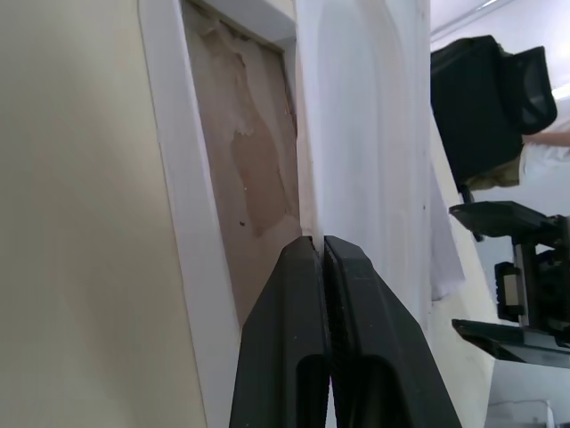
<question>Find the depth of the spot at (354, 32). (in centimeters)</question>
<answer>14.7</answer>
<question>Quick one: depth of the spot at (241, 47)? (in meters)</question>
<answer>0.207</answer>
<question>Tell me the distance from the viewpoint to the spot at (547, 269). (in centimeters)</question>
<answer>20.7</answer>
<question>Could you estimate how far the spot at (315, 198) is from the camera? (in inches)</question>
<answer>3.6</answer>
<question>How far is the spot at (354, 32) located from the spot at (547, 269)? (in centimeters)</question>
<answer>17.7</answer>
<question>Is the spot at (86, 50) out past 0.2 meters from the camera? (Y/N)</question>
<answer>N</answer>
